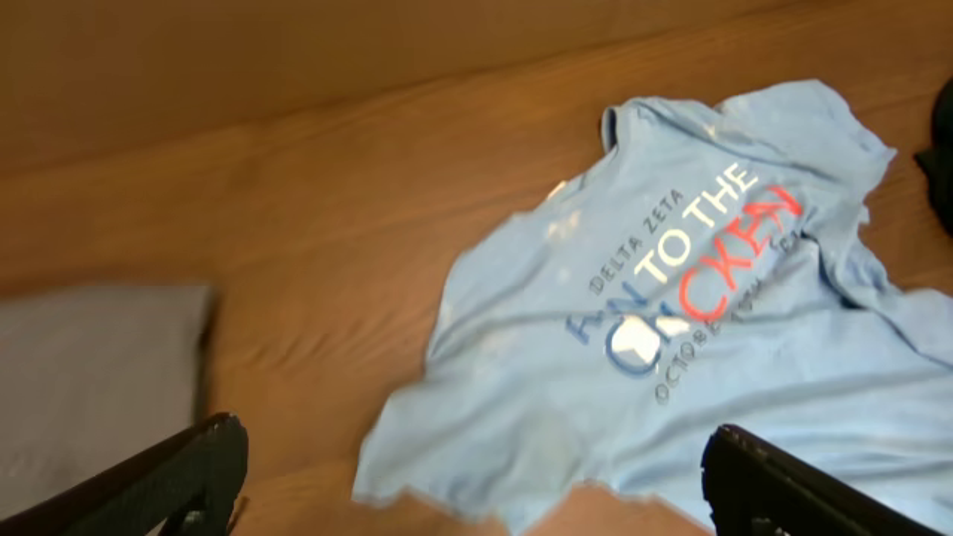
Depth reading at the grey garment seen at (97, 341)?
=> ~39.1cm.
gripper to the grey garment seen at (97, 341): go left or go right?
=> Left.
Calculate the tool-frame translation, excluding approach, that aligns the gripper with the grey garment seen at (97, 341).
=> 31.2cm left, then 15.2cm down.
